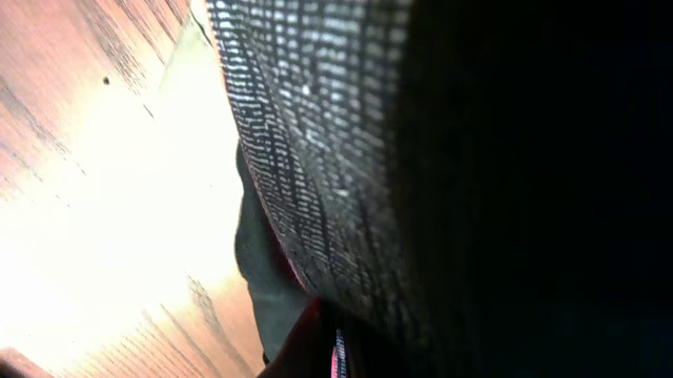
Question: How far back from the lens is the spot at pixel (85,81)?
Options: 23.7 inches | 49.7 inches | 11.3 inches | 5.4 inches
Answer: 5.4 inches

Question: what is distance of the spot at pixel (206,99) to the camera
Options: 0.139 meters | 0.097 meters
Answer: 0.139 meters

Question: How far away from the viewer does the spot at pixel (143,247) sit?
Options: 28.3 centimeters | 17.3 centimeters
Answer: 17.3 centimeters

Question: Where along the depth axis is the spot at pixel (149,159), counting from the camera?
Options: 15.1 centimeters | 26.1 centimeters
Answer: 15.1 centimeters

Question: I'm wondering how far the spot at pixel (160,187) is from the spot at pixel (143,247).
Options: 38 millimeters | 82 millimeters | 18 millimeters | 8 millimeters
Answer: 38 millimeters

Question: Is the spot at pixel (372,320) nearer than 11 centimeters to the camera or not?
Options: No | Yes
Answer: Yes

